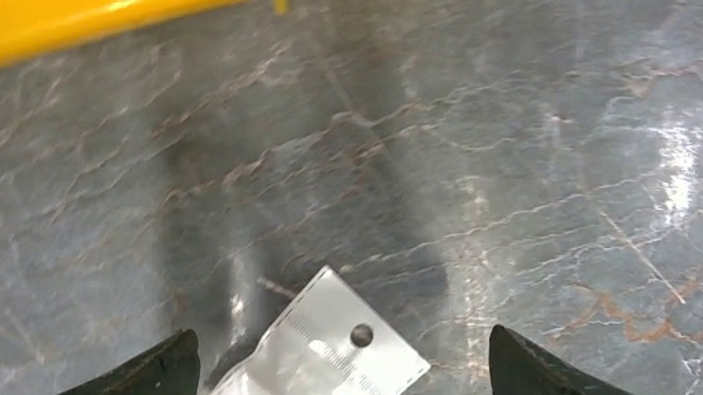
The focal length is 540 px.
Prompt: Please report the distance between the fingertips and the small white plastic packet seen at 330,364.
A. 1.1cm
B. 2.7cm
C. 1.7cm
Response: B.

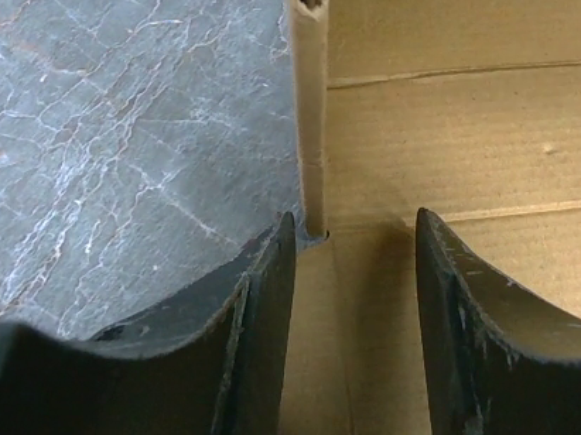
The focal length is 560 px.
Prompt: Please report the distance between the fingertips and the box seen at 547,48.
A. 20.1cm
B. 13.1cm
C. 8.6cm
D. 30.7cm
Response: C.

